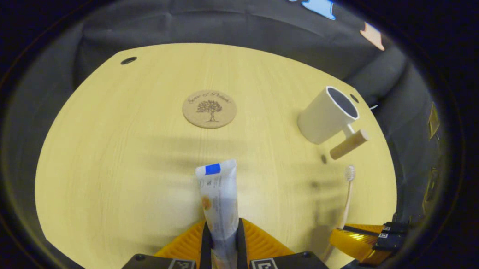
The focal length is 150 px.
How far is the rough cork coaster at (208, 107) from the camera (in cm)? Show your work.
True size ≈ 9.7 cm
Edges: (182, 109), (236, 109)
Size in the image = 236 - 182 = 54 px
Depth = focal length · true size / size in the image = 150 · 9.7 / 54 = 26.9 cm
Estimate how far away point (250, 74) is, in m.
0.323
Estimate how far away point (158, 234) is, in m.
0.154
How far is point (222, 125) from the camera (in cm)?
24.0
